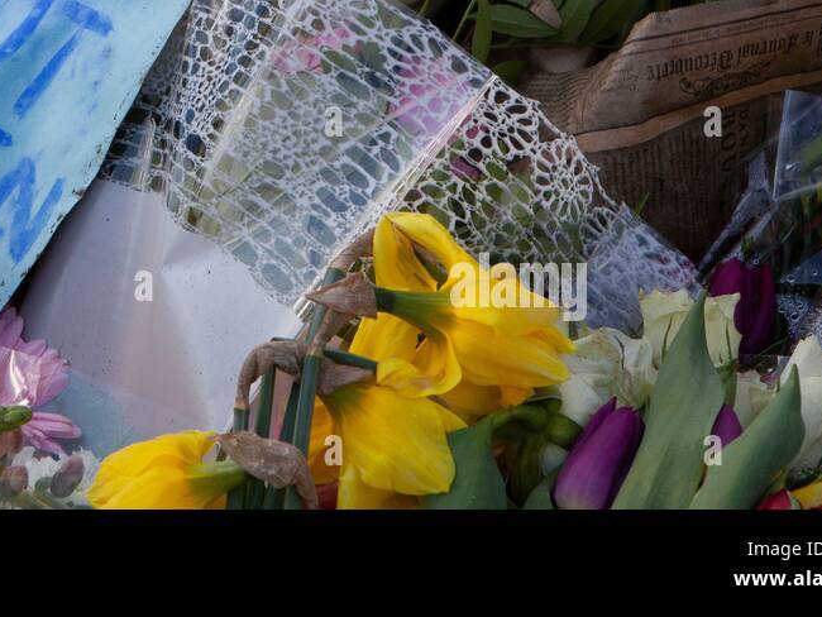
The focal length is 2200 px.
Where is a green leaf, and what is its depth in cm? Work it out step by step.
Pixel: (675, 424)
Edges: (654, 507), (703, 293)
Size in pixels = √((703 - 654)² + (507 - 293)²) = 220 px
Physical size ≈ 5.6 cm
Distance = focal length · physical size / size in pixels = 2200 · 5.6 / 220 = 56.0 cm
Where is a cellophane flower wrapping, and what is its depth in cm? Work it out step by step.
Pixel: (304, 185)
Edges: (32, 278), (540, 111)
Size in pixels = √((540 - 32)² + (278 - 111)²) = 535 px
Physical size ≈ 16.2 cm
Distance = focal length · physical size / size in pixels = 2200 · 16.2 / 535 = 66.6 cm
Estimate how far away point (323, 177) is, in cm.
66.2
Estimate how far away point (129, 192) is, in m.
0.687
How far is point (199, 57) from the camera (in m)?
0.687
